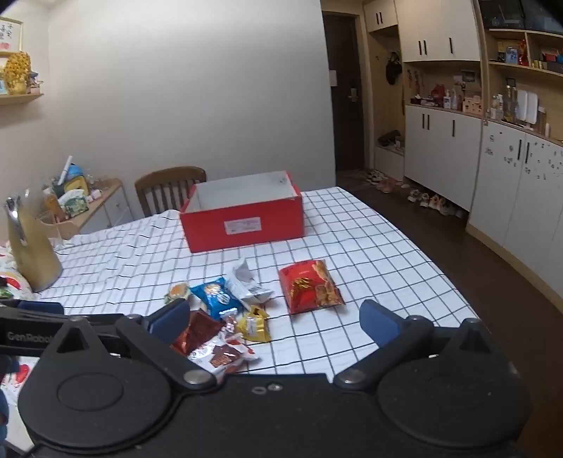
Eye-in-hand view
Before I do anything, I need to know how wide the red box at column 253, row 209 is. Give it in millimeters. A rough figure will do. Approx. 275 millimetres
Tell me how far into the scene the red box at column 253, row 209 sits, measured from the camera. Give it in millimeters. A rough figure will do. Approx. 568 millimetres
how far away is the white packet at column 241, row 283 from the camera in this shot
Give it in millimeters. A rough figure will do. Approx. 435 millimetres
